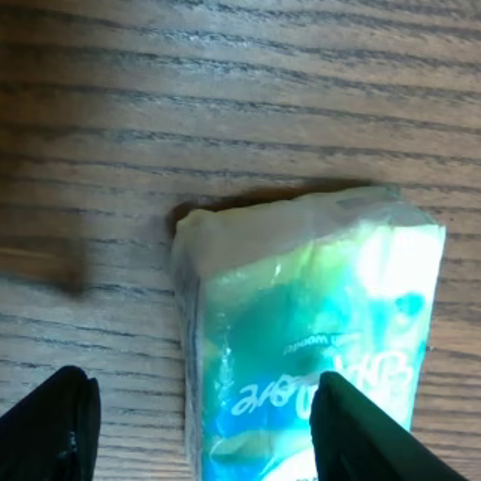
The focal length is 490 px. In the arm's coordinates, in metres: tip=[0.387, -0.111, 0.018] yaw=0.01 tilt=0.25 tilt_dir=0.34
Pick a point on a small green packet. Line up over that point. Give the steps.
Small green packet: at (306, 272)
Going straight down, the gripper lands at: (195, 393)
Gap right in the picture ≈ 0.021 m
Gap up in the picture ≈ 0.024 m
Picture right, in the arm's axes = (cos(yaw), sin(yaw)) = (cos(0.01), sin(0.01)) = (1.000, 0.010)
Picture up, in the arm's axes = (-sin(yaw), cos(yaw)) = (-0.010, 1.000)
Move = gap right · picture right + gap up · picture up = 0.021 · (1.000, 0.010) + 0.024 · (-0.010, 1.000) = (0.021, 0.024) m
Target = tip + move = (0.387, -0.111) + (0.021, 0.024) = (0.408, -0.087) m
Length of the move = √(0.021² + 0.024²) = 0.032 m
Already lined up (within 0.02 m)? 0.032 ≥ 0.02, so no
